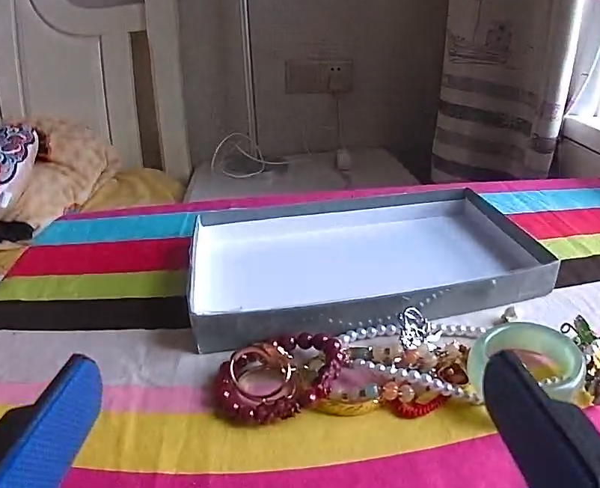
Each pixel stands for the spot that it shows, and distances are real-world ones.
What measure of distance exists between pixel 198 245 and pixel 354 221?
159 millimetres

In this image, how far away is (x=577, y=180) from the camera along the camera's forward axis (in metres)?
0.593

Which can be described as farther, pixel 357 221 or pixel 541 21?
pixel 541 21

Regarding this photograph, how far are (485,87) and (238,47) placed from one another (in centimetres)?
60.5

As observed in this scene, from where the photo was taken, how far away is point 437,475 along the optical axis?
0.701ft

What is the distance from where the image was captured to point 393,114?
1.199 metres

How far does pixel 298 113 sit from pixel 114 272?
0.860 m

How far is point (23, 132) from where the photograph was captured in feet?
2.747

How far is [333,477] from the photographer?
21.9cm

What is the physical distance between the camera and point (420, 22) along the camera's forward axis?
1.095 meters

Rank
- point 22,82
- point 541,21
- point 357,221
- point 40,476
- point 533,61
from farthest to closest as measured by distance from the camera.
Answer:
point 22,82
point 533,61
point 541,21
point 357,221
point 40,476

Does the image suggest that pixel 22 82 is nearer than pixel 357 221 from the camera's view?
No

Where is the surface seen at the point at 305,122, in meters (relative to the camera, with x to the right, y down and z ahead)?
(0.015, -0.318, 1.181)

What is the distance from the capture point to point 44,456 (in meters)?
0.078

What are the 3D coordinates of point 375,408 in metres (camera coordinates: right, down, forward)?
(0.044, 0.097, 0.258)

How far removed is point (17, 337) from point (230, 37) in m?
0.952

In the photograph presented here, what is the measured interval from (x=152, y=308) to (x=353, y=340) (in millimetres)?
163

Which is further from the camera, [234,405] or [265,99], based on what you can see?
[265,99]

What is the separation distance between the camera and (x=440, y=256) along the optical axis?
41.3 centimetres

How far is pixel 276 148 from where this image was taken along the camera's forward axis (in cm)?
120.1

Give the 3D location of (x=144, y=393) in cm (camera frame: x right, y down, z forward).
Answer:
(-10.0, 9.7, 27.6)

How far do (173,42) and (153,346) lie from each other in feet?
2.980

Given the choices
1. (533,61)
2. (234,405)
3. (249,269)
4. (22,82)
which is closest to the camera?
(234,405)
